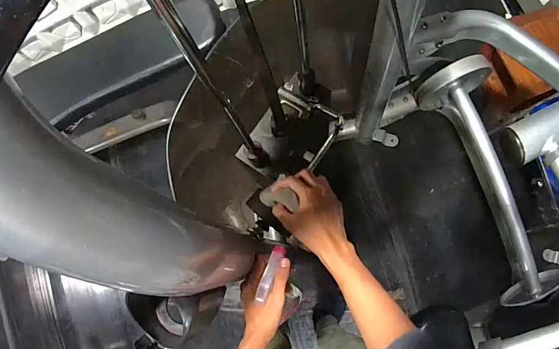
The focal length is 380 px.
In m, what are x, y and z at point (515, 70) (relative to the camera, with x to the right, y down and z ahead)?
(0.854, -0.355, 1.110)

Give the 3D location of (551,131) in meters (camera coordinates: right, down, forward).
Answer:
(0.330, -0.046, 0.363)

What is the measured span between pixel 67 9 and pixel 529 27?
1.867m

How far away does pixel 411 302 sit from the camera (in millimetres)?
1279

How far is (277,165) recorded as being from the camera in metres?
0.882

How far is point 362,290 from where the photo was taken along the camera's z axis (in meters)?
0.465

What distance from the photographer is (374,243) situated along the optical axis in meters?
1.362

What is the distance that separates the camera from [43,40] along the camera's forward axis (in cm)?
132.8

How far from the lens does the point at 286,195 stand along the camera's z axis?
22.59 inches

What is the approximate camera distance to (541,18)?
1156mm

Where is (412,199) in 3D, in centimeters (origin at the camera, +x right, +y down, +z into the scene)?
(51.5, 9.8, 138.0)

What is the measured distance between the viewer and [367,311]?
17.88 inches

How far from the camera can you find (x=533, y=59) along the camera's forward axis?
2.405 feet
